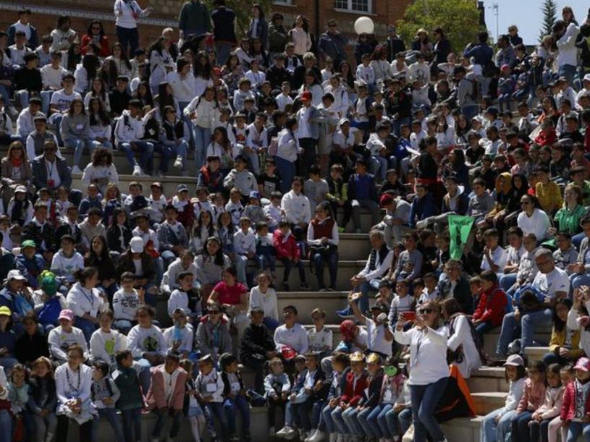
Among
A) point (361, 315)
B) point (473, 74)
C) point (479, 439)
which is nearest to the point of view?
point (479, 439)

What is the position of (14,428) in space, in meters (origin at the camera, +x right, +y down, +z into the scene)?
(-3.62, 2.68, 18.70)

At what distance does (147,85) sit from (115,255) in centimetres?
661

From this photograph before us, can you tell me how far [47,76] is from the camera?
27.5 metres

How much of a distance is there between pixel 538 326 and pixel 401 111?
11.2 meters

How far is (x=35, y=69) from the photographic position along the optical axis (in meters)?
27.3

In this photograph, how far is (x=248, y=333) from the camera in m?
21.2

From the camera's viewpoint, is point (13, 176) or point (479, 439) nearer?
point (479, 439)

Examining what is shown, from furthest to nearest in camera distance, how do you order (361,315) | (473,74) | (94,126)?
(473,74) > (94,126) > (361,315)

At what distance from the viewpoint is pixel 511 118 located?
28089 millimetres

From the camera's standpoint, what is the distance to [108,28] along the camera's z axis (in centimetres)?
4640

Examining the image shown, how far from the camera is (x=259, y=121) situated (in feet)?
86.5

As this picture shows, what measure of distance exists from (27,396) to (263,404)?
368 centimetres

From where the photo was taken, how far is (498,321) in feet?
63.3

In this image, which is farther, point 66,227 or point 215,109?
point 215,109

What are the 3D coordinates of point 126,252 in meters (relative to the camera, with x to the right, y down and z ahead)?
(-2.53, 0.47, 21.77)

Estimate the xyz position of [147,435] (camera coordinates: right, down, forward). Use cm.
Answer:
(-204, 297, 2004)

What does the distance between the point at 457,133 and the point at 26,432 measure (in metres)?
12.2

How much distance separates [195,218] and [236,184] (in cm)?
198

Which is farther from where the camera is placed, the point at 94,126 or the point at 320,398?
the point at 94,126

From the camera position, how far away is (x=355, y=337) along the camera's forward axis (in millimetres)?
20522

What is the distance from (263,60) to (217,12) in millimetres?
1525

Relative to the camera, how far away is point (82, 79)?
1093 inches
